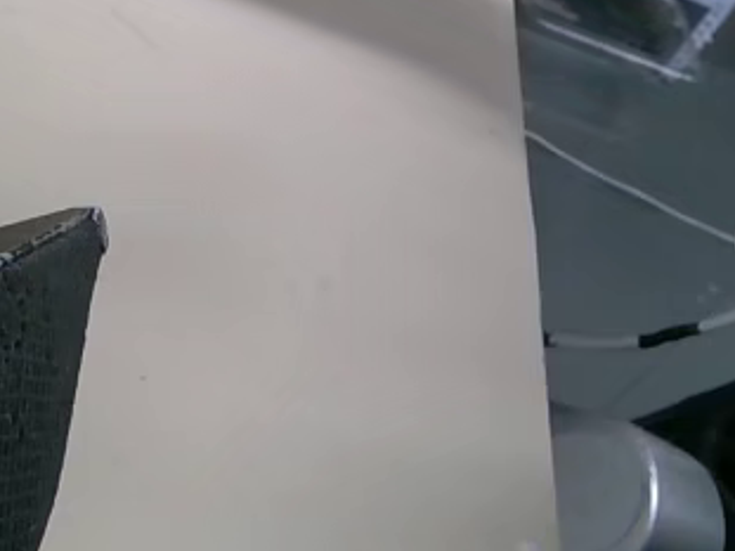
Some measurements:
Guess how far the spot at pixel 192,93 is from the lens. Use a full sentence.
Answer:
The camera sees the spot at pixel 192,93 at a depth of 10.5 inches.
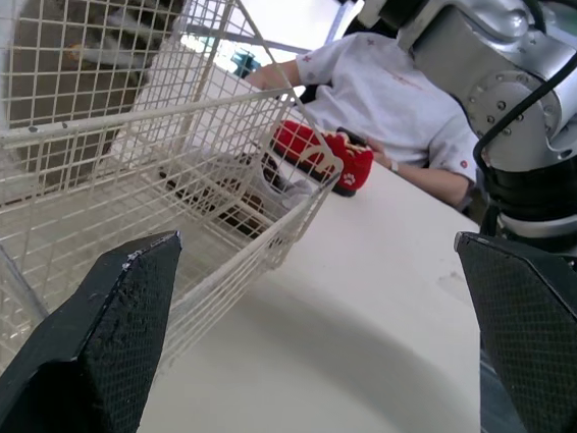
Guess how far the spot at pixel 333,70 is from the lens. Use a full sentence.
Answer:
The camera sees the spot at pixel 333,70 at a depth of 45.2 inches.
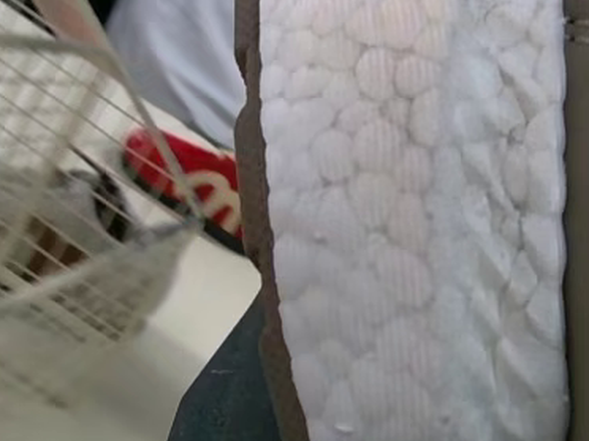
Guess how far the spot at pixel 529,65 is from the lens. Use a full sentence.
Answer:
The camera sees the spot at pixel 529,65 at a depth of 2.2 inches.
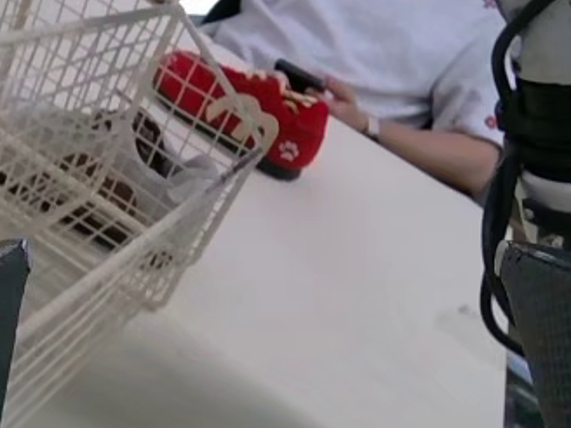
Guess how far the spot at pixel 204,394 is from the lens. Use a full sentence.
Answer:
The camera sees the spot at pixel 204,394 at a depth of 13.4 inches.
